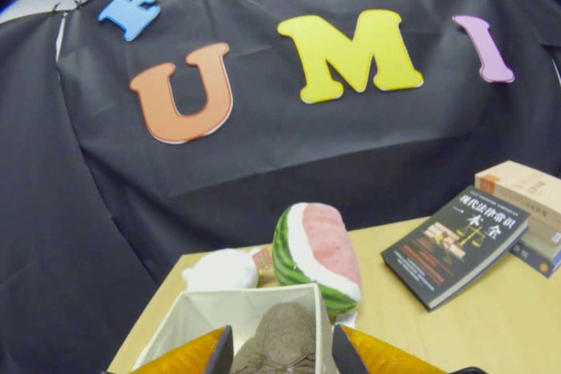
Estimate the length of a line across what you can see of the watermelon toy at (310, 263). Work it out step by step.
Physical span ≈ 14.1 cm
Opposite edges: (275, 275), (352, 249)
Span in pixels = √((352 − 275)² + (275 − 249)²) = 81 px
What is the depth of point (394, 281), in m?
0.458
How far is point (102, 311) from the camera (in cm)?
62.6
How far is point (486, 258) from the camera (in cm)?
33.1
